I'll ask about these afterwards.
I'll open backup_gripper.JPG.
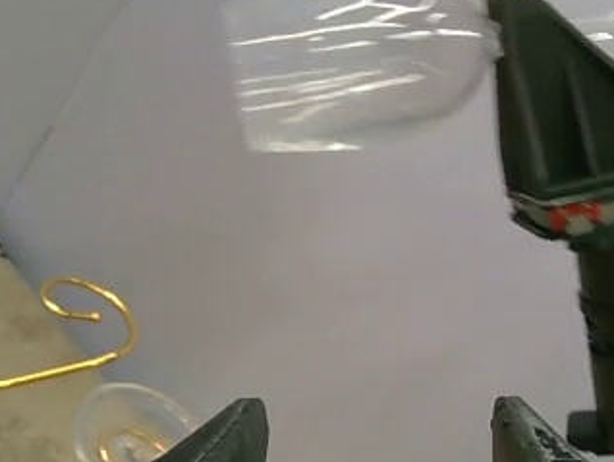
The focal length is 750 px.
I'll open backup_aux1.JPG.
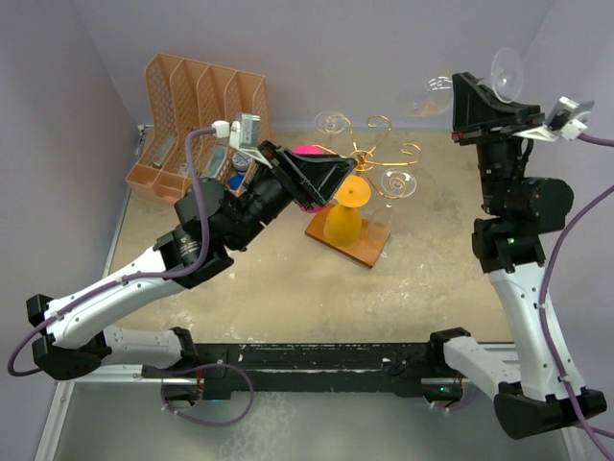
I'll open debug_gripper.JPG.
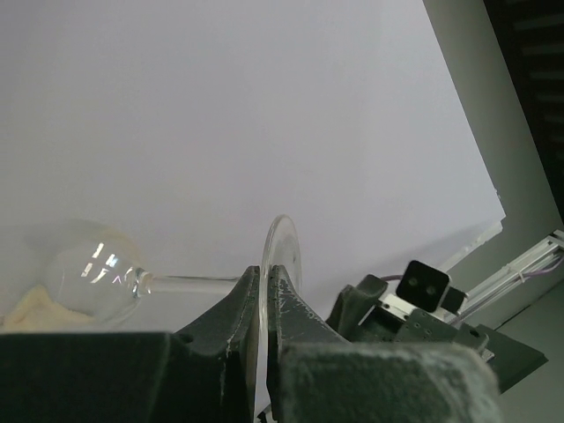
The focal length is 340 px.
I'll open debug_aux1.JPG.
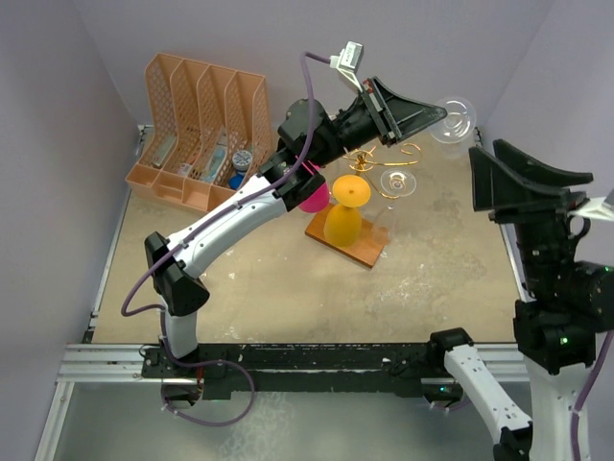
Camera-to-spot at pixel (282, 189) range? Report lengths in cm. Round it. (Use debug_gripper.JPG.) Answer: It's 60 cm away.
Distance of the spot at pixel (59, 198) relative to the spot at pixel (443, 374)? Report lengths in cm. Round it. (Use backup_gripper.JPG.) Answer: I get 52 cm.
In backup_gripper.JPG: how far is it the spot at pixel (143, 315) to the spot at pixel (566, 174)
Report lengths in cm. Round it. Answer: About 68 cm.
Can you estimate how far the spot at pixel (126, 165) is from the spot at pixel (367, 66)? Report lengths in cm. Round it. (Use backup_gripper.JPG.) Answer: About 66 cm, straight-line.
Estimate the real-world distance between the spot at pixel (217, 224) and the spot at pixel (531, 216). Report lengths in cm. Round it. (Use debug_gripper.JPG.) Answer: ~273 cm
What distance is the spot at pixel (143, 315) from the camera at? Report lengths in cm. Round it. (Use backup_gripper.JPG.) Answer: The camera is 89 cm from the spot at pixel (143, 315).
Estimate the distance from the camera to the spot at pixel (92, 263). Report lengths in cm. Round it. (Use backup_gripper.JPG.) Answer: The spot at pixel (92, 263) sits about 93 cm away.
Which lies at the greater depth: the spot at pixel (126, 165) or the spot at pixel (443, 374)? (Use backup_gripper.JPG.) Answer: My answer is the spot at pixel (126, 165).
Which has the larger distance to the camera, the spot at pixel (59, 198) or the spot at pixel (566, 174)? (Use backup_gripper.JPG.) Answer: Probably the spot at pixel (59, 198).
